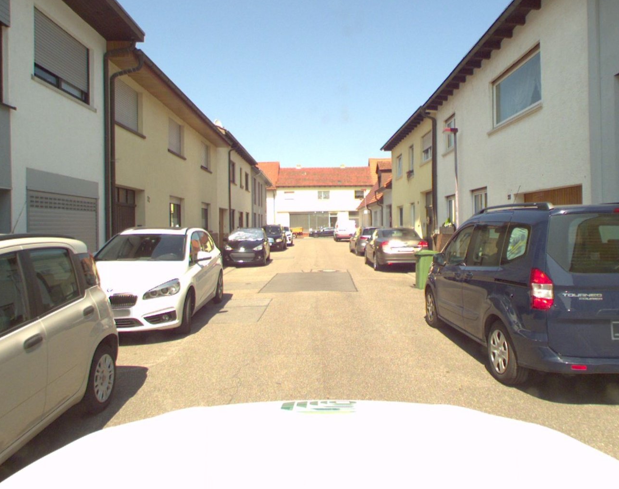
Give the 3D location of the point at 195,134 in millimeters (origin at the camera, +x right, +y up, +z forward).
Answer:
(-4681, 4496, 19082)

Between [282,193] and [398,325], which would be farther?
[282,193]

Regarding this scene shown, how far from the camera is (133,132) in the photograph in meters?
12.4

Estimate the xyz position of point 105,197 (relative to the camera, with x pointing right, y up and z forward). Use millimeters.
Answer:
(-4699, 1089, 10723)

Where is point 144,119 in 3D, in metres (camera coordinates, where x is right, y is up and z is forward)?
(-4.75, 3.59, 13.34)

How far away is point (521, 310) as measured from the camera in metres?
4.21

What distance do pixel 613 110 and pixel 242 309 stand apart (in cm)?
706

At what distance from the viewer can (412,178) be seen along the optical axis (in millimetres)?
22830

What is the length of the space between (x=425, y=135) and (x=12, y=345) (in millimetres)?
19784

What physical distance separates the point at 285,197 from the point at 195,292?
173ft

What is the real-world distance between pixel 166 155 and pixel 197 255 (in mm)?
8780

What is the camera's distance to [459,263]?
5.76 metres

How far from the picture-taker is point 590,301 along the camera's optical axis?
3876mm

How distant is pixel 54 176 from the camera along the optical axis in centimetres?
862

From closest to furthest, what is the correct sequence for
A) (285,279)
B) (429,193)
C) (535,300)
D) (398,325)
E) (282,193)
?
(535,300)
(398,325)
(285,279)
(429,193)
(282,193)

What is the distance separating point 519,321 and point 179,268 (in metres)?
4.67

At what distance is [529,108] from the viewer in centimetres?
1036

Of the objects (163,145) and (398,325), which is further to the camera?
(163,145)

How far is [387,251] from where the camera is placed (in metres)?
14.9

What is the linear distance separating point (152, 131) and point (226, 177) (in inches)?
468

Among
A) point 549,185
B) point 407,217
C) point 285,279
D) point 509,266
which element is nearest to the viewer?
point 509,266

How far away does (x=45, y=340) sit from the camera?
3136mm

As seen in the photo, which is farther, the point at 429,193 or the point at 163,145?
the point at 429,193
